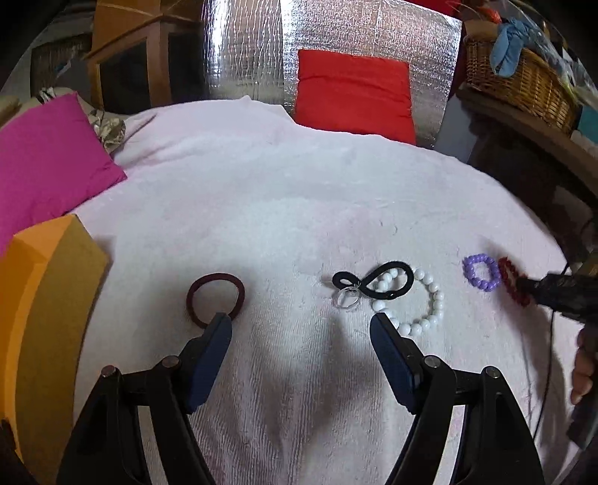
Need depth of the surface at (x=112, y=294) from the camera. Maybe 15.2 centimeters.
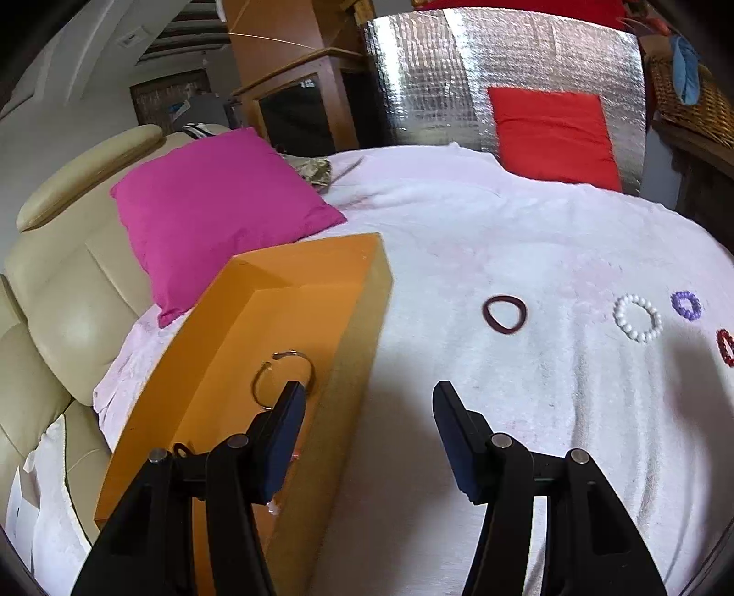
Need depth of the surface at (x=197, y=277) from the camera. Maybe 38.6 centimeters.
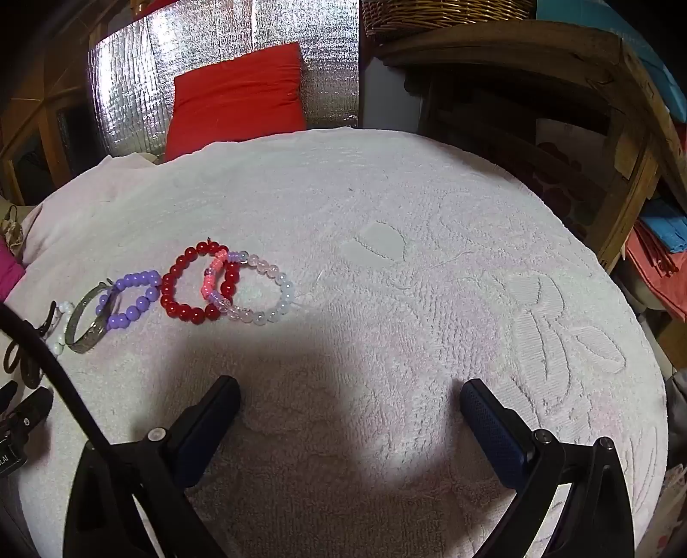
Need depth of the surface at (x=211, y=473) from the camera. Maybe 7.9 centimeters.
